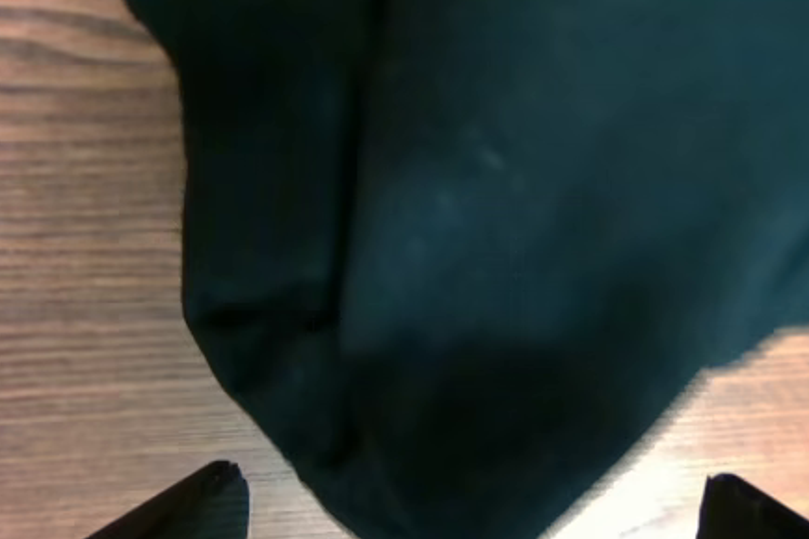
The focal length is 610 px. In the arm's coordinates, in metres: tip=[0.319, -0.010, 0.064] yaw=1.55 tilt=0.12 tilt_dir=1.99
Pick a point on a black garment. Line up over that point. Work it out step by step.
Black garment: at (573, 160)
Going straight down, the gripper lands at: (457, 384)
Error right in the picture ≈ 0.022 m
Error up in the picture ≈ 0.045 m
Picture right, in the arm's axes = (cos(yaw), sin(yaw)) = (cos(1.55), sin(1.55)) = (0.021, 1.000)
Picture up, in the arm's axes = (-sin(yaw), cos(yaw)) = (-1.000, 0.021)
Move = error right × picture right + error up × picture up = 0.022 × (0.021, 1.000) + 0.045 × (-1.000, 0.021) = (-0.045, 0.023) m
New position = tip + move = (0.319, -0.010) + (-0.045, 0.023) = (0.274, 0.013) m
Length of the move = √((-0.045)² + 0.023²) = 0.051 m
Lined up to begin with (within 0.02 m)? 0.051 ≥ 0.02, so no
